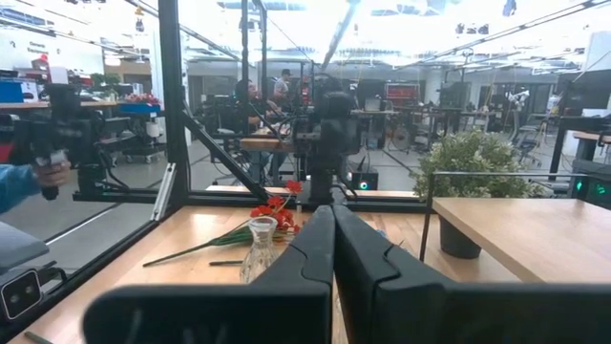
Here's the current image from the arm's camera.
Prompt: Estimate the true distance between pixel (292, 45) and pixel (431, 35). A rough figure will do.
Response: 6 feet

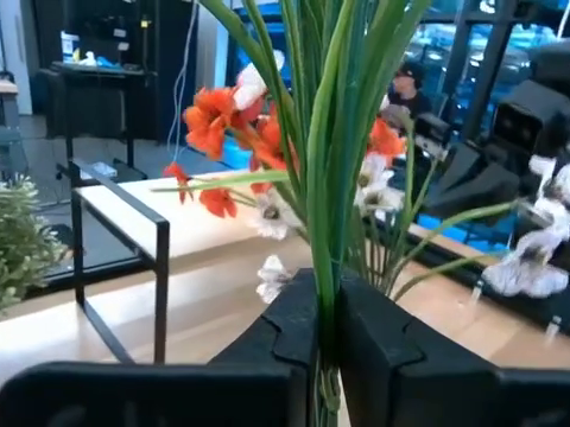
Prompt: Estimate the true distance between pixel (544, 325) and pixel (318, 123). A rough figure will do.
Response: 2 feet

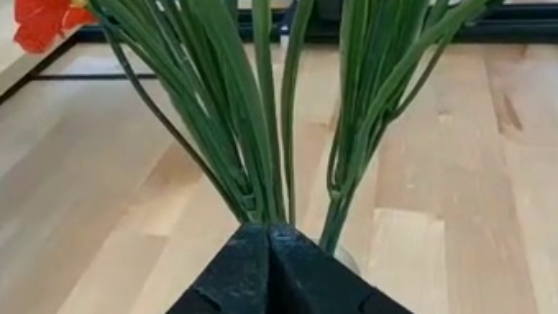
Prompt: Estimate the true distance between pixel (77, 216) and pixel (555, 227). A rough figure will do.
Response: 1 foot

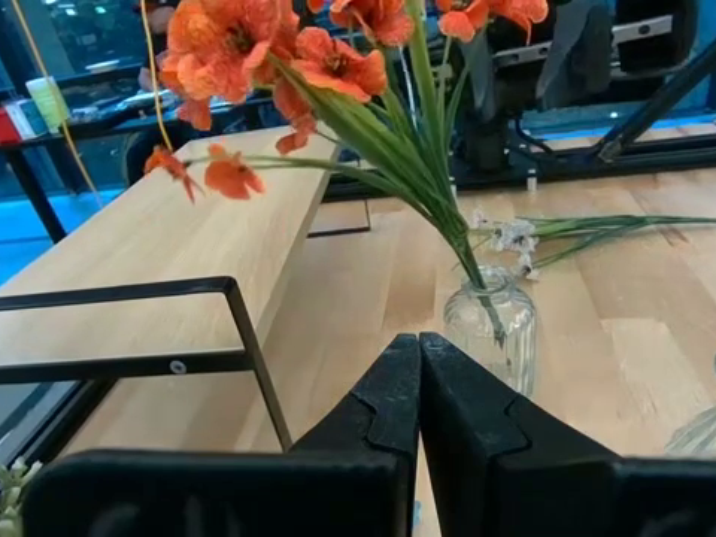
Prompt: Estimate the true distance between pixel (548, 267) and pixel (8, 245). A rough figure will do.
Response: 11 feet

